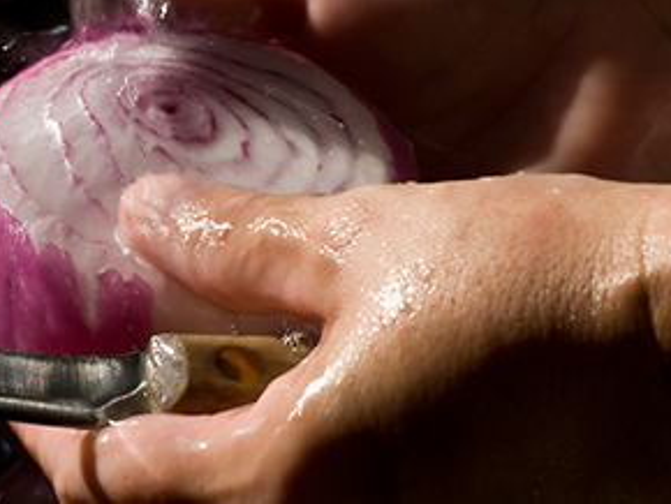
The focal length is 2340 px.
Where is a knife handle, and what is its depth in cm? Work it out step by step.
Position in the image: (216, 371)
Edge pixels: (149, 382), (308, 352)
Apparent span = √((308 - 149)² + (382 - 352)²) = 162 px
Actual span ≈ 3.7 cm
Depth = focal length × actual span / apparent span = 2340 × 3.7 / 162 = 53.4 cm
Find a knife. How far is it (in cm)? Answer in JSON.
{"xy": [31, 371], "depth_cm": 51.4}
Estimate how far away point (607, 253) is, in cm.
52.2
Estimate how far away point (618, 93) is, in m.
0.71
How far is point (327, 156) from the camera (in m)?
0.61
